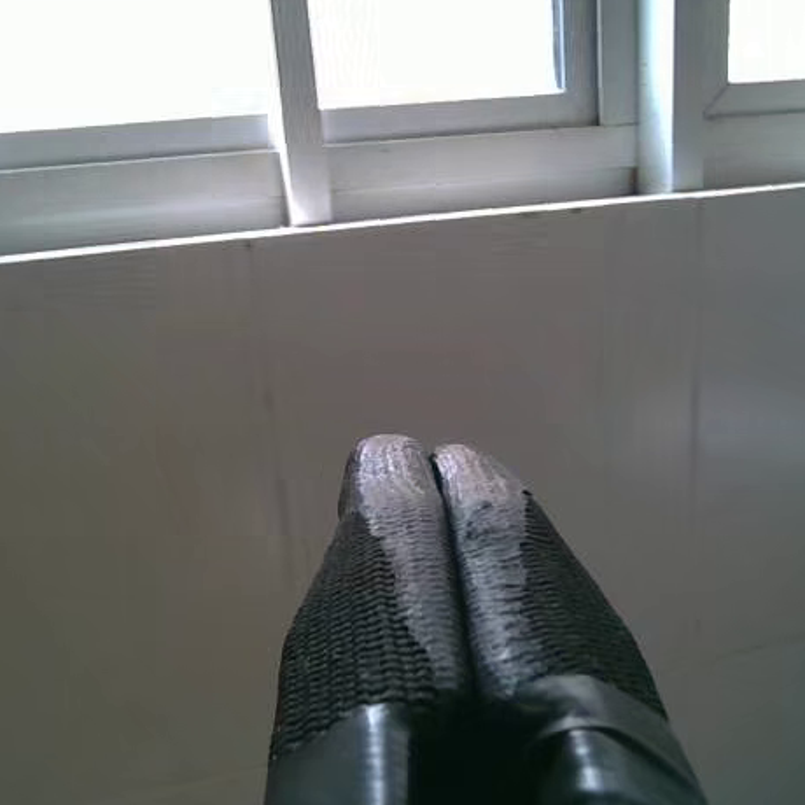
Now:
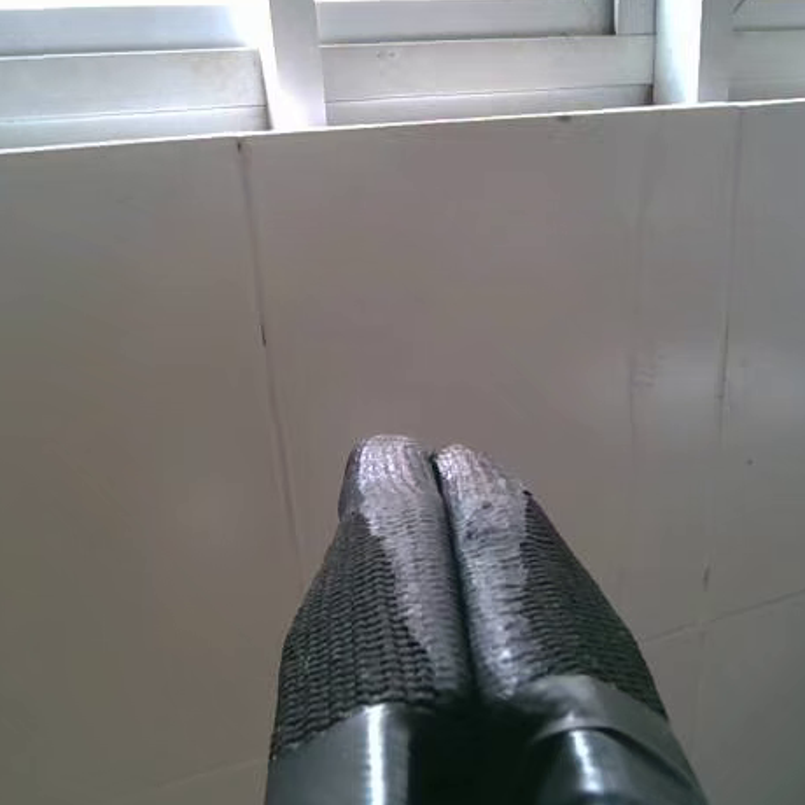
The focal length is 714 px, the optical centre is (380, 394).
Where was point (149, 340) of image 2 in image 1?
[174, 402]
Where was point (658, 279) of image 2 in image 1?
[626, 348]
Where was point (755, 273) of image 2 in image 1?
[720, 342]
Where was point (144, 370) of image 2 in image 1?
[169, 426]
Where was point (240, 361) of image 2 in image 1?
[249, 420]
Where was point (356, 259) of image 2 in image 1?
[348, 335]
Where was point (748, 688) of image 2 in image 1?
[737, 731]
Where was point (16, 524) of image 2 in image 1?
[64, 551]
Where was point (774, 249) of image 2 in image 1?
[738, 320]
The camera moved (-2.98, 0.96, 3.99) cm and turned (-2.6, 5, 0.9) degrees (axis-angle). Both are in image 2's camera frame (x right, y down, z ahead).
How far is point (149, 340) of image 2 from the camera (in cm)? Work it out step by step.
In image 1: (174, 402)
Lens distortion: small
Without the rotation = (174, 402) rotated by (2.6, -5, -0.9) degrees = (104, 373)
Disparity in x = 104 − 149 = -45 px
Pixels from centre = 104 − 380 = -276 px
Depth = (focal length × move right − pixels from centre × move ahead) ÷ disparity = (714 × (-2.98) − (-276) × 3.99) ÷ (-45) = (-2127.72 − (-1101.24)) ÷ (-45) = -1026.48 ÷ (-45) = 22.8 cm
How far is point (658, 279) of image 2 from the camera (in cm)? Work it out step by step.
In image 1: (626, 348)
Lens distortion: small
Without the rotation = (626, 348) rotated by (2.6, -5, -0.9) degrees = (558, 314)
Disparity in x = 558 − 658 = -100 px
Pixels from centre = 558 − 380 = 178 px
Depth = (focal length × move right − pixels from centre × move ahead) ÷ disparity = (714 × (-2.98) − 178 × 3.99) ÷ (-100) = (-2127.72 − 710.22) ÷ (-100) = -2837.94 ÷ (-100) = 28.4 cm
